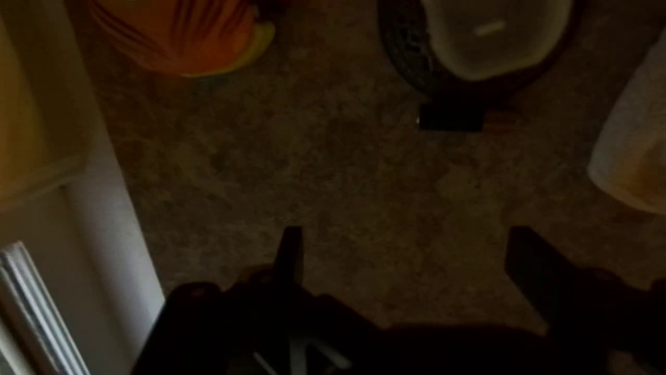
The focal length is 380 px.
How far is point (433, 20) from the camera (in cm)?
10.8
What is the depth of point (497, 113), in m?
0.197
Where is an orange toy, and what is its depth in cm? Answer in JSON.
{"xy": [190, 38], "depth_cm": 17.5}
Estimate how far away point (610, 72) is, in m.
0.179
